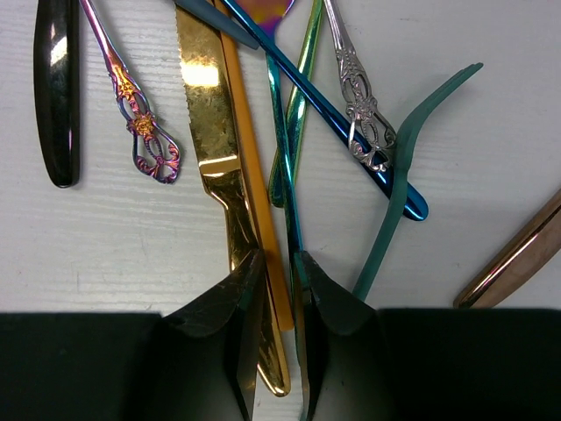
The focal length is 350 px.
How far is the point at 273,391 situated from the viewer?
0.16 meters

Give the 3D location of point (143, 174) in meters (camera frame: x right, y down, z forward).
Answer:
(-0.059, -0.015, 0.152)

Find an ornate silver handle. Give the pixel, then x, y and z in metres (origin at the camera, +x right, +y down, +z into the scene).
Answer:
(359,114), at (0.034, -0.039, 0.142)

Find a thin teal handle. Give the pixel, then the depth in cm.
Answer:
(284, 153), 14.6 cm

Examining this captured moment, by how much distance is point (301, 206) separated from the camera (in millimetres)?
153

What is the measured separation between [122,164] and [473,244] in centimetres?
16.1

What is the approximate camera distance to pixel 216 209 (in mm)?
154

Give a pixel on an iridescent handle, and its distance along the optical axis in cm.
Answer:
(132,114), 14.7 cm

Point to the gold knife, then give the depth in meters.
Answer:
[209,132], 0.145 meters

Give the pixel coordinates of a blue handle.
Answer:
(330, 114)

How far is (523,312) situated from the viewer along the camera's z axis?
3.3 cm

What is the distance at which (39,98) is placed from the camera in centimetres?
14.3

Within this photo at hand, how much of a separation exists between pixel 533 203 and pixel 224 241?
0.454 feet

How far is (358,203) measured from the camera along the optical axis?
6.00 inches

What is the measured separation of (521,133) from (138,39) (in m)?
0.17

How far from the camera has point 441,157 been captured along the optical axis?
149 millimetres

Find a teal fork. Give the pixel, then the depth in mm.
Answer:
[412, 148], 138 mm

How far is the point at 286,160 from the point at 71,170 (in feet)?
0.30

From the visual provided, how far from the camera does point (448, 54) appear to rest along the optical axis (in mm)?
142

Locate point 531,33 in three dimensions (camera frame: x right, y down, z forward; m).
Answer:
(0.105, -0.072, 0.141)
